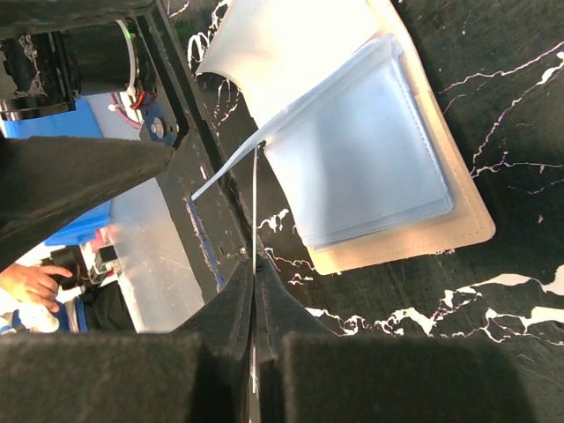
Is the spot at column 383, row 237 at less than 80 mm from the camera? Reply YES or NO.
NO.
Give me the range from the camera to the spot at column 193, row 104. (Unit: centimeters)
It's 30 cm away.
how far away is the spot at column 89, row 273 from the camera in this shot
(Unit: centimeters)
It's roughly 91 cm from the lens.
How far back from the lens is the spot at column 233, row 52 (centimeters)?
Estimated at 23 cm.
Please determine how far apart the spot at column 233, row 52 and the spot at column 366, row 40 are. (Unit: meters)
Roughly 0.10 m.
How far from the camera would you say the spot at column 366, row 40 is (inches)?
About 6 in.
